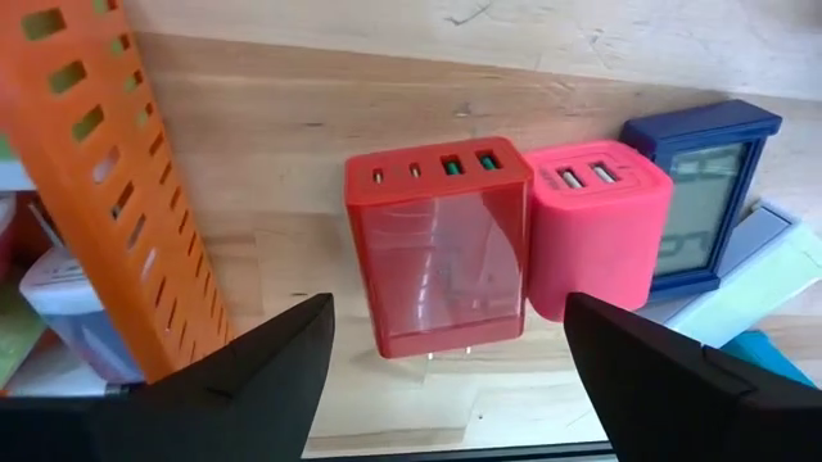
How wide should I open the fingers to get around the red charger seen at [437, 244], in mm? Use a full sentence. A grasp on the red charger seen at [437, 244] requires a jaw opening of about 43 mm.
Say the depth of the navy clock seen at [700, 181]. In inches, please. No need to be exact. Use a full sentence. Along the camera's viewing axis, the navy clock seen at [700, 181] is 5 in out.
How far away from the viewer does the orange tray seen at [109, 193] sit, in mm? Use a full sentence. The orange tray seen at [109, 193] is at a depth of 70 mm.
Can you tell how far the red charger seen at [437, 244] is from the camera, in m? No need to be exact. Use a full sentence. The red charger seen at [437, 244] lies at roughly 0.10 m from the camera.
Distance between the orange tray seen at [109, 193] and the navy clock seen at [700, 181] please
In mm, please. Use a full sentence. The Euclidean distance from the orange tray seen at [109, 193] to the navy clock seen at [700, 181] measures 140 mm.
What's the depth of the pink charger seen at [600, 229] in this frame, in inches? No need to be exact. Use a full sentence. The distance between the lens and the pink charger seen at [600, 229] is 4 in.
